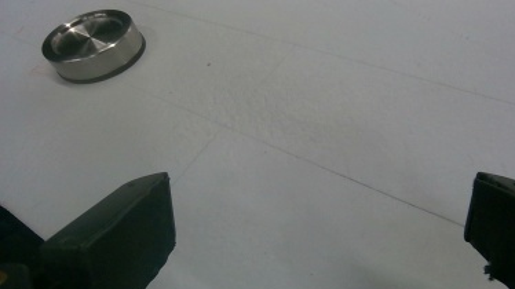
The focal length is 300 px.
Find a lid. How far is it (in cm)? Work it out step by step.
Position in the image: (95, 46)
Edge pixels: (53, 67), (135, 26)
Size in pixels = √((135 − 53)² + (67 − 26)²) = 92 px
Actual size ≈ 6.7 cm
Distance = focal length × actual size / size in pixels = 300 × 6.7 / 92 = 21.8 cm
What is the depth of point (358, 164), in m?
0.17
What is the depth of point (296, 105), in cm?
19.7
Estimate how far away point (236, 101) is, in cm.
20.5
